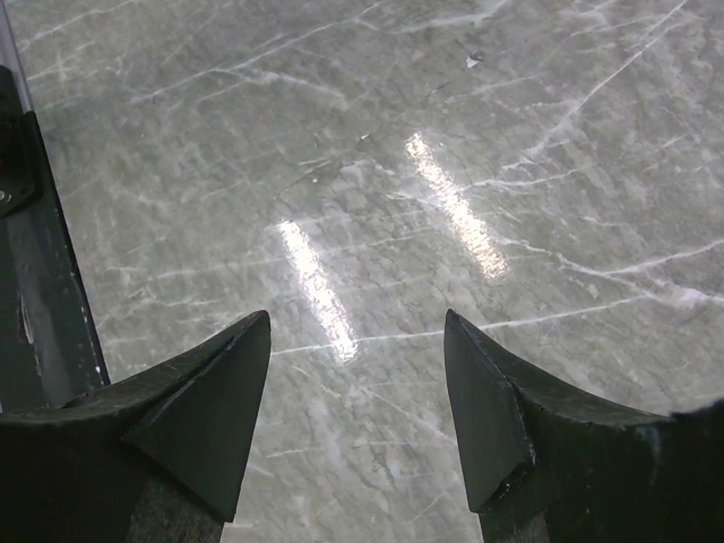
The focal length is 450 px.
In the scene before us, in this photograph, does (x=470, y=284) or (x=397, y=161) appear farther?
(x=397, y=161)

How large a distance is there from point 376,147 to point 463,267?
0.124 meters

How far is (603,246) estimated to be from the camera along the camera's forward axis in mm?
301

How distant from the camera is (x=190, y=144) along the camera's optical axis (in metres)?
0.428

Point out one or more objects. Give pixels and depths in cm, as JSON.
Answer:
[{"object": "bare marble table", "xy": [375, 227], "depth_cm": 35.3}]

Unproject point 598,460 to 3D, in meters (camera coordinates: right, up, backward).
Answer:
(0.026, -0.022, -0.050)

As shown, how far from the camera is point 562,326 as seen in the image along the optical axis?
298 millimetres

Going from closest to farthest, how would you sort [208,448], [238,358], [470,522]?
1. [208,448]
2. [238,358]
3. [470,522]

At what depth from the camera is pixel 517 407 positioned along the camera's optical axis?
77 millimetres

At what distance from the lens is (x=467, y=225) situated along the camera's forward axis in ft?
1.087

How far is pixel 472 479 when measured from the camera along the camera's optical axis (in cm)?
10.7

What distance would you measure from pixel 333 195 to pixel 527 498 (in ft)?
1.047

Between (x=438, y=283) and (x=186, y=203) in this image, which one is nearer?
(x=438, y=283)

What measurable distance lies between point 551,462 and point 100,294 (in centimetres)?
46.2

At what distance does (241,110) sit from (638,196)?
0.341 metres

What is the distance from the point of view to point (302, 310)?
1.172ft

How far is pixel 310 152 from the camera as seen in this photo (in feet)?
1.264

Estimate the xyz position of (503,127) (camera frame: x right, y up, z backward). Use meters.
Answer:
(0.102, 0.108, -0.338)
